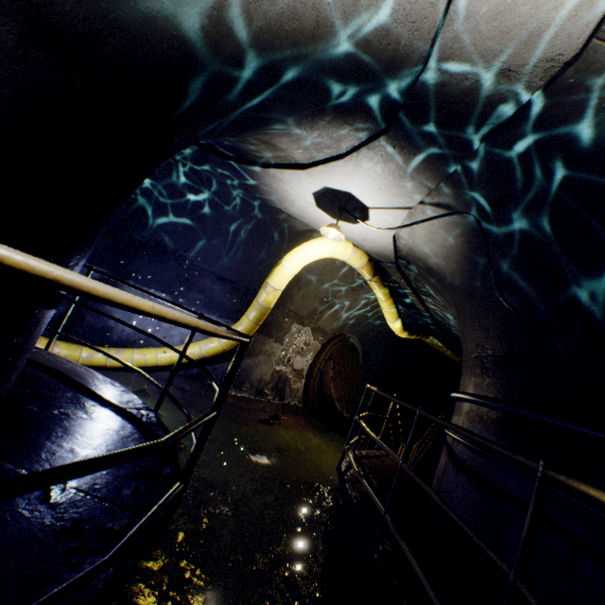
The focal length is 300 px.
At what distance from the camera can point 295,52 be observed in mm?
2324

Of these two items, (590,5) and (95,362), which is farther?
(95,362)

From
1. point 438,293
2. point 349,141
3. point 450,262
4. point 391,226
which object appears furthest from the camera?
point 438,293

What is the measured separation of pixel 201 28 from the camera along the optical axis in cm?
189

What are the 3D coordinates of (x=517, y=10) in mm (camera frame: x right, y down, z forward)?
(1346, -1826, 1894)

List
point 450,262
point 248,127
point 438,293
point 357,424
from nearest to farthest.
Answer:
point 248,127
point 450,262
point 438,293
point 357,424

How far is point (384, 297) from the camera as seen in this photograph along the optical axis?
7.38 m

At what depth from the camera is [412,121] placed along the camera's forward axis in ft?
9.66

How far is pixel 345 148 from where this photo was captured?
3.82m

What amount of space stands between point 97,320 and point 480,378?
7661 millimetres

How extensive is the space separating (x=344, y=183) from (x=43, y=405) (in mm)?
4248

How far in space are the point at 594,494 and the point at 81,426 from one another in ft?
10.8

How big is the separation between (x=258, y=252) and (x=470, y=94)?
17.6 feet

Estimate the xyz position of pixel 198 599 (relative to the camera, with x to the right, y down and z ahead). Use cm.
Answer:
(-90, 255, 260)

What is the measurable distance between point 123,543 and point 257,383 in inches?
270

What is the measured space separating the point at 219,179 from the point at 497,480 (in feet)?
20.6

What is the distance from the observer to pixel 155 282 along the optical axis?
7.21 meters

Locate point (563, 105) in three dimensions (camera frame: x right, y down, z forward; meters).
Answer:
(2.01, -1.51, 2.32)

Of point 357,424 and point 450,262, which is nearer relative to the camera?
point 450,262

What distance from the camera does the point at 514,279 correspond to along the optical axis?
3.58m

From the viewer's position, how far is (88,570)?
3.54 ft

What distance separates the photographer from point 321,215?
220 inches

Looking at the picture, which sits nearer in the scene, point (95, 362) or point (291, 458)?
point (95, 362)
